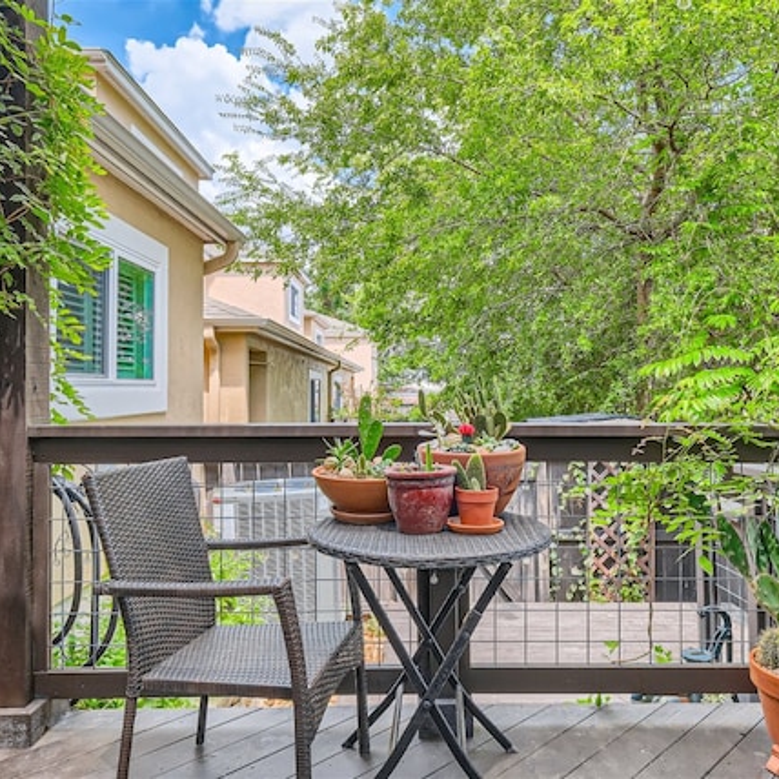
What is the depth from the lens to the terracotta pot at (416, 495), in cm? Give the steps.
Opposite edges: (412, 464), (412, 535)
True size across the line of sight ≈ 20.2 cm
Size in pixels = 535 - 464 = 71 px
Focal length ≈ 630 px
Depth = focal length × true size / size in pixels = 630 × 20.2 / 71 = 179.2 cm
